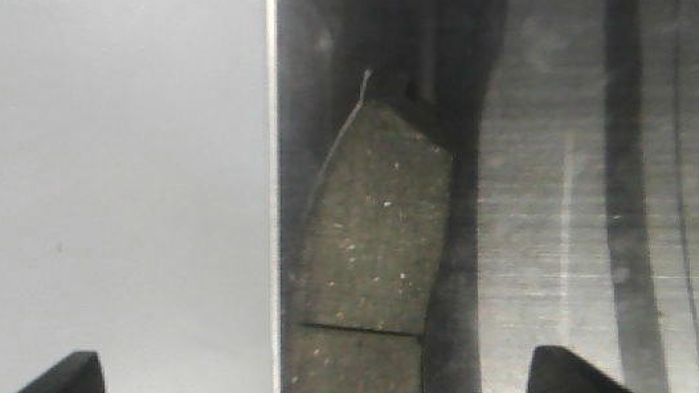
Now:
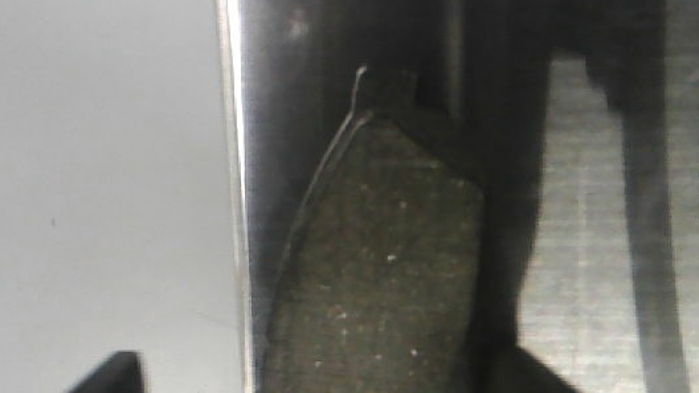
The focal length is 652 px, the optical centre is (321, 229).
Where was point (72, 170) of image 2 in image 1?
[81, 197]
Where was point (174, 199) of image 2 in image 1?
[177, 227]
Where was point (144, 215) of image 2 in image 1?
[149, 241]
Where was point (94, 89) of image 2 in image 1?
[106, 122]
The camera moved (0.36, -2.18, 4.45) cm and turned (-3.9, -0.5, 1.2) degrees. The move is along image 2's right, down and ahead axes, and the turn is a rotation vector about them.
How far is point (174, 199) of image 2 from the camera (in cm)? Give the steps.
Match in image 1: (177, 227)
Lens distortion: small
Without the rotation = (177, 227) rotated by (3.9, 0.5, -1.2) degrees = (182, 186)
Parallax in y = 186 - 199 = -13 px
Pixels from centre = 186 - 229 = -43 px
Depth = (focal length · move down - pixels from centre · move ahead) / parallax = (652 · (-2.18) - (-43) · 4.45) / (-13) = (-1421.36 - (-191.35)) / (-13) = -1230.01 / (-13) = 94.6 cm
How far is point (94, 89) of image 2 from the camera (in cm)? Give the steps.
Match in image 1: (106, 122)
Lens distortion: small
Without the rotation = (106, 122) rotated by (3.9, 0.5, -1.2) degrees = (107, 81)
Parallax in x = 107 - 94 = 13 px
Pixels from centre = 107 - 321 = -214 px
Depth = (focal length · move right - pixels from centre · move ahead) / parallax = (652 · 0.36 - (-214) · 4.45) / 13 = (234.72 - (-952.3)) / 13 = 1187.02 / 13 = 91.3 cm
